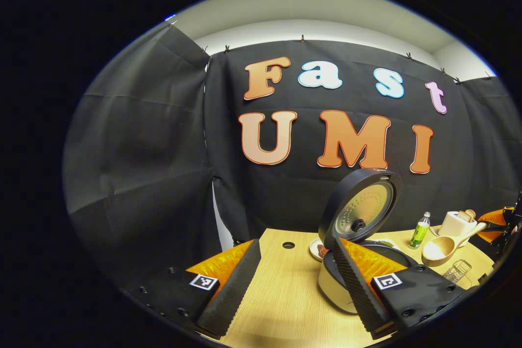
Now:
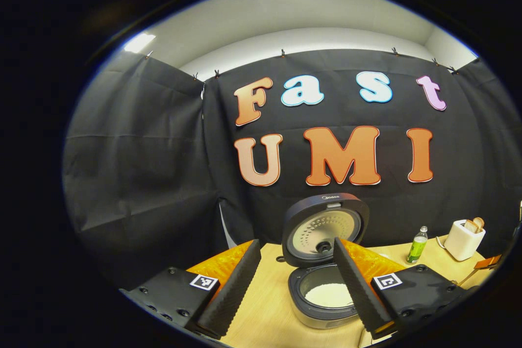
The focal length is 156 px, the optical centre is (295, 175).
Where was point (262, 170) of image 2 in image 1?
[268, 148]
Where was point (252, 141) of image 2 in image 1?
[261, 116]
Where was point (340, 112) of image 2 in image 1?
[357, 100]
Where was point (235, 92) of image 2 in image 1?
[247, 67]
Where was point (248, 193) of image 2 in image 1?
[247, 172]
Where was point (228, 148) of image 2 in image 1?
[228, 123]
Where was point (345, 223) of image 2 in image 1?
[380, 199]
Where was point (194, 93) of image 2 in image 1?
[198, 65]
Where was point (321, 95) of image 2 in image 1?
[340, 81]
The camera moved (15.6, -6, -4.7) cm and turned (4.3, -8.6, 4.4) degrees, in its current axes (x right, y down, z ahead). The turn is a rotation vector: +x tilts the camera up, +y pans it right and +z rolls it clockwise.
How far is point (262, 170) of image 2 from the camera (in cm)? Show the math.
Same point in image 1: (268, 148)
Lens distortion: small
Without the rotation = (268, 148) rotated by (-4.3, 8.6, -4.4) degrees = (290, 161)
Parallax in x = 290 - 262 = 28 px
Pixels from centre = 290 - 295 = -5 px
Depth = (focal length * move right - pixels from centre * move ahead) / parallax = (156 * 15.6 - (-5) * (-4.7)) / 28 = (2433.6 - 23.5) / 28 = 2410.1 / 28 = 86.1 cm
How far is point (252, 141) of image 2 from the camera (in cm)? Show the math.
Same point in image 1: (261, 116)
Lens distortion: too large to triangulate
Depth by eye ~ 84.2 cm
